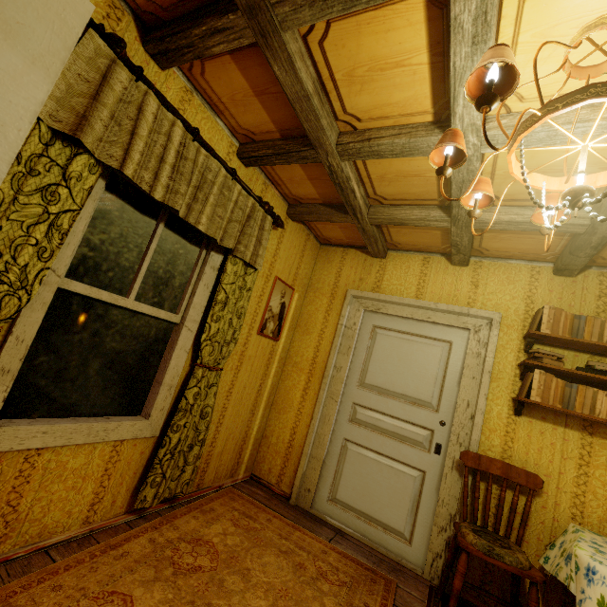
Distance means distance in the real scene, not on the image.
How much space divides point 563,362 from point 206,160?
3042mm

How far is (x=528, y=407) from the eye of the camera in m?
2.56

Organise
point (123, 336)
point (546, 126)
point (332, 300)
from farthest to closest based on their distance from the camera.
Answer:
1. point (332, 300)
2. point (123, 336)
3. point (546, 126)

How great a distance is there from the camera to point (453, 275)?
313cm

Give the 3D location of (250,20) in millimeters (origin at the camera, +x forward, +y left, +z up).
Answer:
(1378, 239, 1285)

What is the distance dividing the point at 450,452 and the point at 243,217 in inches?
106

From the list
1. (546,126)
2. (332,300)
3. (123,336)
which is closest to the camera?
(546,126)

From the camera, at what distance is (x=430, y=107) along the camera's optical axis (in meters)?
1.67

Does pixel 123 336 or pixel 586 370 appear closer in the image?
pixel 123 336

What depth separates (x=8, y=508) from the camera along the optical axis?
1.53m

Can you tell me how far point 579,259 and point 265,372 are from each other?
298cm

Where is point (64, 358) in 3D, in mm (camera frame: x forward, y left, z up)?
(1711, 1350, -313)

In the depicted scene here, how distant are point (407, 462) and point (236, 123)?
3248 millimetres

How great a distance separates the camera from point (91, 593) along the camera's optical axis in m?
1.52

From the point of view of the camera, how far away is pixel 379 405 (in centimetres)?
311

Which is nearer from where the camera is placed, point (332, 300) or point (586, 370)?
point (586, 370)

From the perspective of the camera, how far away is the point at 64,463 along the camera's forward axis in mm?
1721

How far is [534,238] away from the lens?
8.30 ft

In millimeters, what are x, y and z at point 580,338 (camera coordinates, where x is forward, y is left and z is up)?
(2365, -2162, -270)

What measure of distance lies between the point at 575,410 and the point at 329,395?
204 centimetres

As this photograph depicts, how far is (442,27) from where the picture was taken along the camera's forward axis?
1300 millimetres

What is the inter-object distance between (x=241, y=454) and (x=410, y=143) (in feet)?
10.4

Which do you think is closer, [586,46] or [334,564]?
[586,46]
